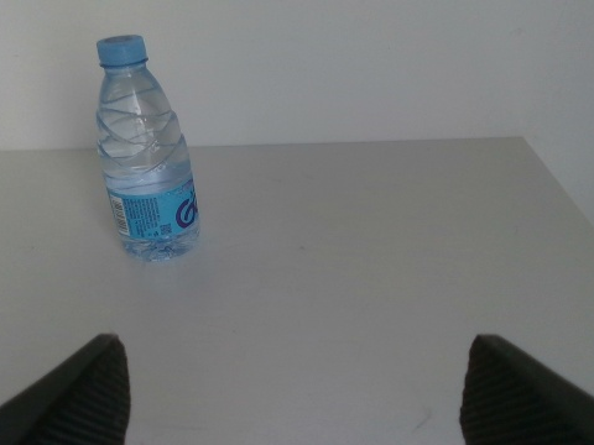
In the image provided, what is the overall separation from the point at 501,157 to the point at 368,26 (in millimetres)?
193

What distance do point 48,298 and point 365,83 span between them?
0.384 meters

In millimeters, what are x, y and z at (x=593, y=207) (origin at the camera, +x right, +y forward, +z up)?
(331, 652, 17)

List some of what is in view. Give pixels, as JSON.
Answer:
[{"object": "water bottle", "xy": [146, 156]}]

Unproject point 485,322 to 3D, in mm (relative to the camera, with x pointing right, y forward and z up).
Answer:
(118, 360, -62)

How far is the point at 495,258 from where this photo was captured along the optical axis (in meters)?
0.421

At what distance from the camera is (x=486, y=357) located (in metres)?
0.109

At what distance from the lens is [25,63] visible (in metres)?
0.598

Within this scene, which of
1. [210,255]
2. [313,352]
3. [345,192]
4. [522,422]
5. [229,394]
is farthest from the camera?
[345,192]

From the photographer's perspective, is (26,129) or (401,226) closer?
(401,226)

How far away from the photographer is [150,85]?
37.1 cm

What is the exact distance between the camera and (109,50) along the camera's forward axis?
351 mm

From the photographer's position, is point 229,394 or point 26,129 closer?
point 229,394

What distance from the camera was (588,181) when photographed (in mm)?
637

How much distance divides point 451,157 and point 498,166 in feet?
0.161

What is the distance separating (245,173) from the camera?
0.590 meters

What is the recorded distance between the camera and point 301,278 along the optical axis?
1.336ft

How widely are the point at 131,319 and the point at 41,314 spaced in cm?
6.7
